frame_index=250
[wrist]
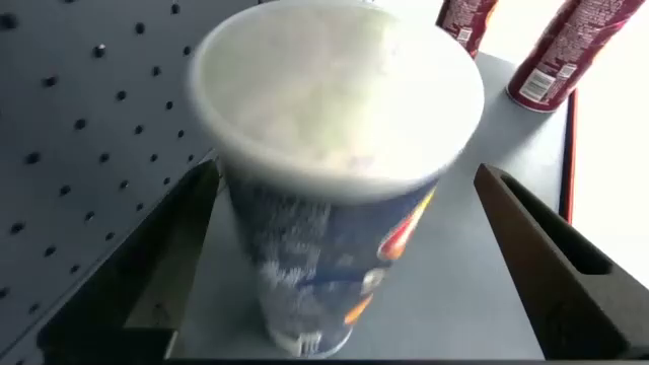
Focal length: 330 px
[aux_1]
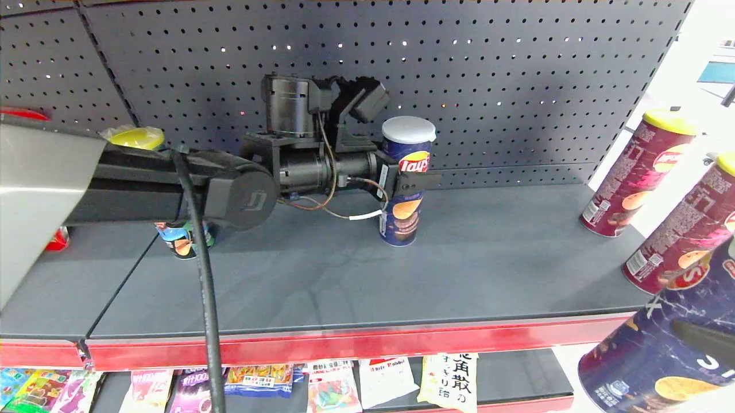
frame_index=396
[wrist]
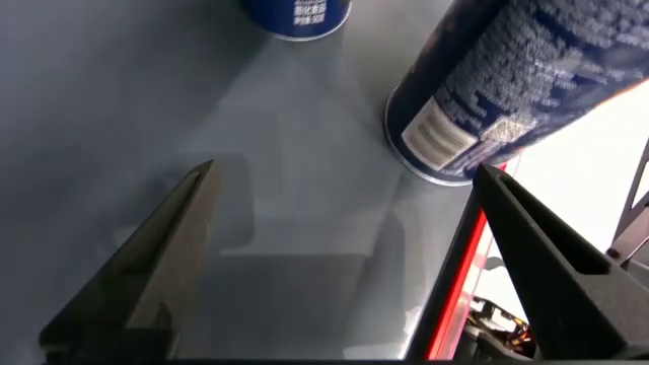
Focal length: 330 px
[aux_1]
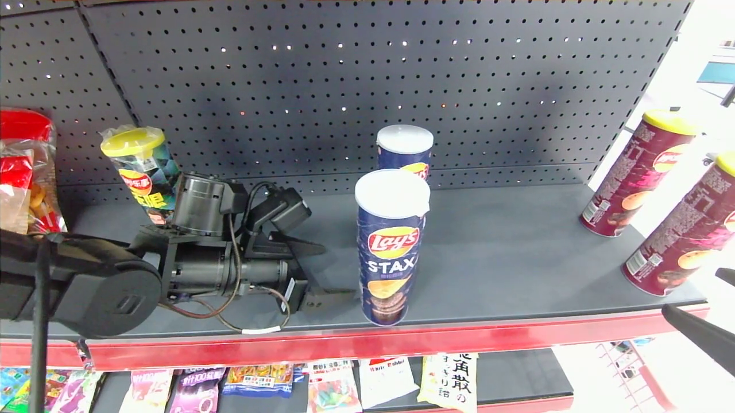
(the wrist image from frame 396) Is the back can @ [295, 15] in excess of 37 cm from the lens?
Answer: No
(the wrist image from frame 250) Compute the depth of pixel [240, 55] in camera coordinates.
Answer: 8.1 cm
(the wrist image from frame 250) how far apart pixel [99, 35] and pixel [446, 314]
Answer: 27.9 cm
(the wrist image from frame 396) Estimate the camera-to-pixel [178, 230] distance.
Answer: 8.9 cm
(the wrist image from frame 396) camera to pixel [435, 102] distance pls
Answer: 13.0 cm
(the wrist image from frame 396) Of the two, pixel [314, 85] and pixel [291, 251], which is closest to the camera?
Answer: Pixel [291, 251]
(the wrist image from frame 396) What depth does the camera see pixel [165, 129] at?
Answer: 16.3 cm
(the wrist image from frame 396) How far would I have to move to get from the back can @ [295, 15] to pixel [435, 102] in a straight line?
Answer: 8.8 cm
